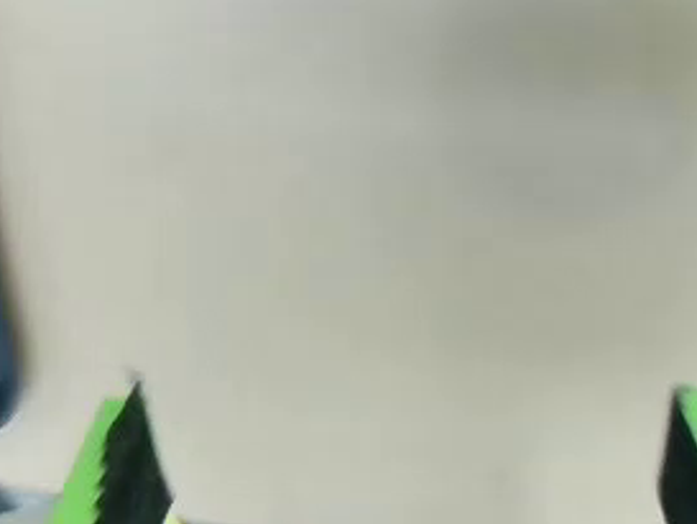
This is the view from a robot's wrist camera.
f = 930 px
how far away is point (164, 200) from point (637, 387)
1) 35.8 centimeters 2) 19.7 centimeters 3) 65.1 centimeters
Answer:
2)
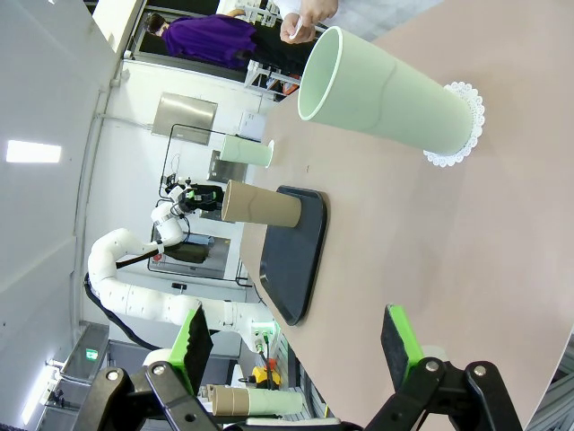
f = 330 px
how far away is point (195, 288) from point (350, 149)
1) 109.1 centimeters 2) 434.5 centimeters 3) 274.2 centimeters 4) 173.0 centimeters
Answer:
2)
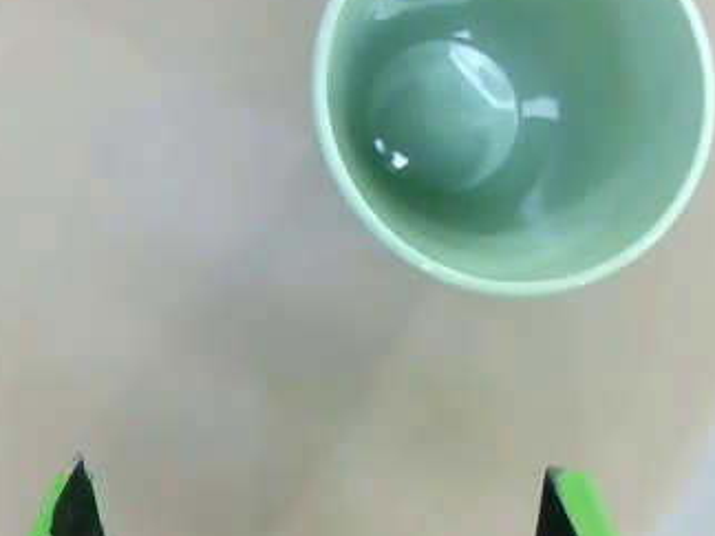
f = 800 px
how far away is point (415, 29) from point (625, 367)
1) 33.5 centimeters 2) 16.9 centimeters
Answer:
2)
